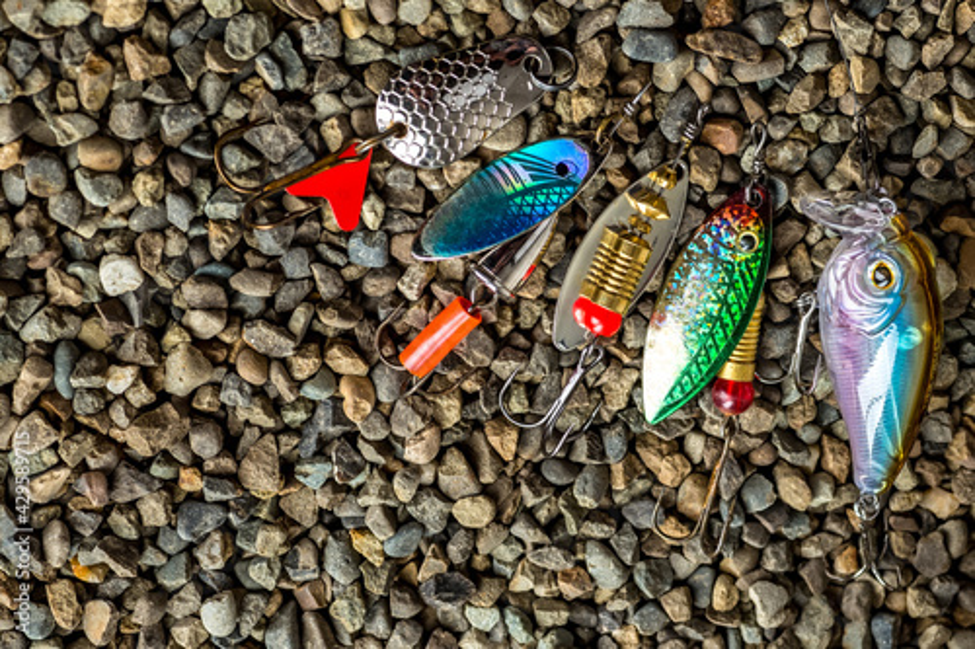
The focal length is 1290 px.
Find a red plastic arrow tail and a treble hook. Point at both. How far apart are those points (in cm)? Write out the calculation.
Red plastic arrow tail: at (340, 188), depth ~ 21.7 cm
Treble hook: at (291, 176), depth ~ 21.1 cm
Gap in the image plane ~ 0.7 cm
Depth gap = 21.7 - 21.1 = 0.6 cm
Straight-line distance = sqrt(gap in the image plane**2 + depth gap**2) = sqrt(0.7**2 + 0.6**2) = 0.9 cm
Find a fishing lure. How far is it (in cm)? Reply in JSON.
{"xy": [710, 324], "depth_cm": 22.0}
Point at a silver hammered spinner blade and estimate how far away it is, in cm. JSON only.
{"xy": [461, 98], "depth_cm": 21.5}
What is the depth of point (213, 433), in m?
0.223
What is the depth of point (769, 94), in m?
0.221
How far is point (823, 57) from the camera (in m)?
0.218
